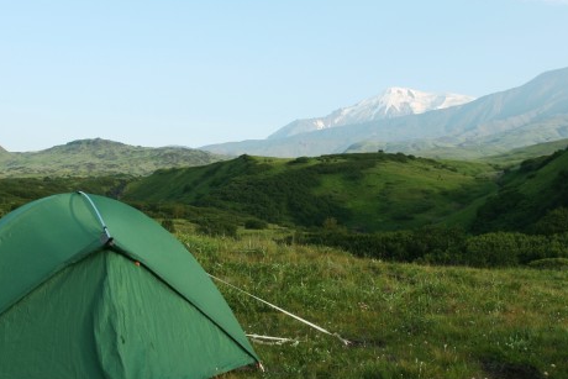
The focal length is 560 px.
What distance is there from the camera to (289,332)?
35.0ft

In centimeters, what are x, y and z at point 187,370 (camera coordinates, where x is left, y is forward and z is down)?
(133, 762, 248)

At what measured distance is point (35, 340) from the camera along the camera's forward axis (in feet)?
23.8

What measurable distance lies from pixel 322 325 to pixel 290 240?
20937 millimetres

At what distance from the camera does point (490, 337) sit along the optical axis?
10072mm

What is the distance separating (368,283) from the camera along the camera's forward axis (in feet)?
51.6

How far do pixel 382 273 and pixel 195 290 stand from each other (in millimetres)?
10075

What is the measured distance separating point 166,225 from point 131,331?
28769 mm

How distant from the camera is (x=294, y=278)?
50.4 ft

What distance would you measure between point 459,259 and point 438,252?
1.47 m

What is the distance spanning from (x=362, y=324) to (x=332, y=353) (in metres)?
2.25

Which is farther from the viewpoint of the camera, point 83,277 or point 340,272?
point 340,272

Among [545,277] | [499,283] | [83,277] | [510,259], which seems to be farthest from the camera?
[510,259]

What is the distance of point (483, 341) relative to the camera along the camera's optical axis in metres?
9.83

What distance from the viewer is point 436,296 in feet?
47.9

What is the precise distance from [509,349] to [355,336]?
8.86 feet

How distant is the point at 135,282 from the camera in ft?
25.6

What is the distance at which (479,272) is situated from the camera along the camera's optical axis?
19.5 m

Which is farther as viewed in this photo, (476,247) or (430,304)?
(476,247)

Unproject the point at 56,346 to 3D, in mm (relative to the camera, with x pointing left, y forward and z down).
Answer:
(2979, 7205, 2050)

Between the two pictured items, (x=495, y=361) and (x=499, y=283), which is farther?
(x=499, y=283)

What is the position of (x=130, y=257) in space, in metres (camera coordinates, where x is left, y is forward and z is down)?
(2.19, 7.86, 0.97)

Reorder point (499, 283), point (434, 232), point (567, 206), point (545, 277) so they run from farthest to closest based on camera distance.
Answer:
point (567, 206) > point (434, 232) > point (545, 277) > point (499, 283)
